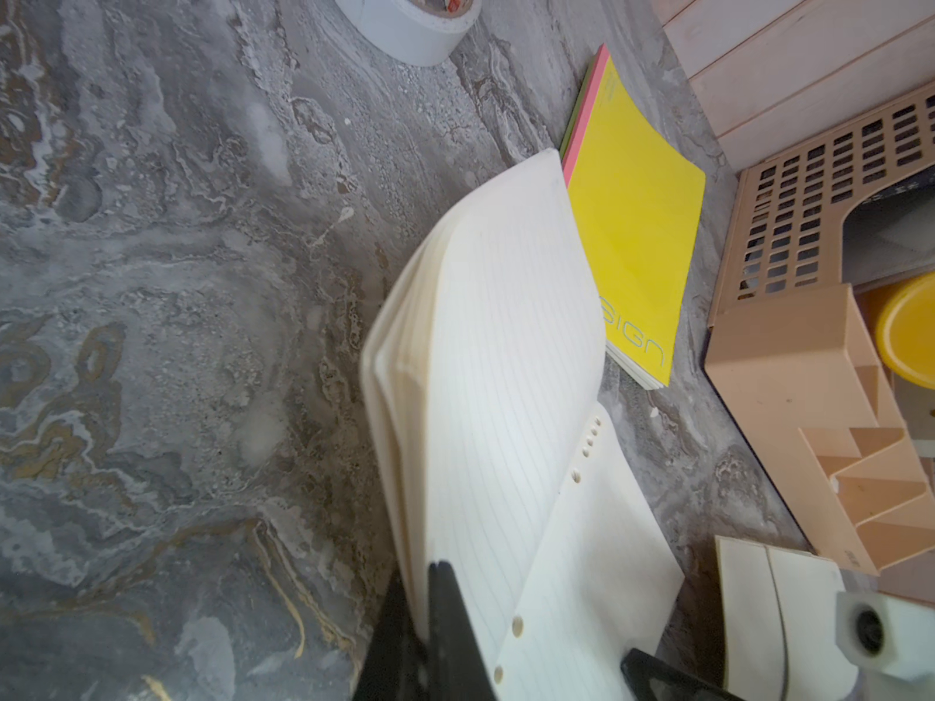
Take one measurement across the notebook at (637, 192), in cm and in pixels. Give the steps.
Physical span ≈ 22.1 cm
Endpoints: (602, 46), (674, 341)
Span in pixels = √((674 − 602)² + (341 − 46)²) = 304 px
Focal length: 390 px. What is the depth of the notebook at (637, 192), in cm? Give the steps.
Depth = focal length × physical span / span in pixels = 390 × 22.1 / 304 = 28.4 cm
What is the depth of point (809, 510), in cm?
39.7
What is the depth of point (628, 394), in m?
0.285
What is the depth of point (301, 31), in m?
0.180
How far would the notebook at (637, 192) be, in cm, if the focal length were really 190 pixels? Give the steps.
Depth = focal length × physical span / span in pixels = 190 × 22.1 / 304 = 13.8 cm
